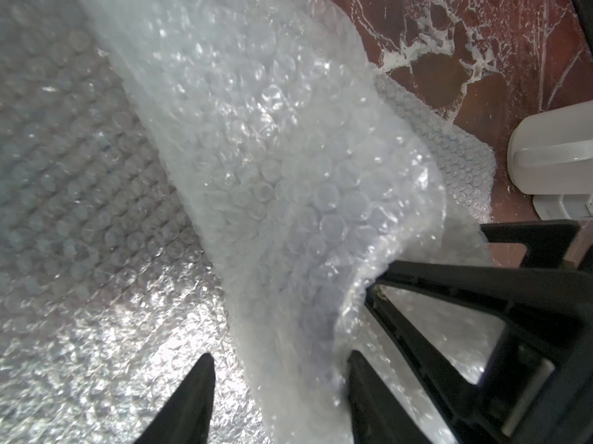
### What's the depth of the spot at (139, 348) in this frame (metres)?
Approximately 0.135 metres.

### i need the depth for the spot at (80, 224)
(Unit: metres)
Approximately 0.118 metres.

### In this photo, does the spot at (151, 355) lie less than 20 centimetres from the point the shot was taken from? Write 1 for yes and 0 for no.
1

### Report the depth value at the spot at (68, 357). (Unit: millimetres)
Approximately 119 millimetres.

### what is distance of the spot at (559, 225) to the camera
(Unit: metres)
Approximately 0.135 metres.

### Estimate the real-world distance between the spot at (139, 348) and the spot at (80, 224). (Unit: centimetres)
Approximately 7.1 centimetres.

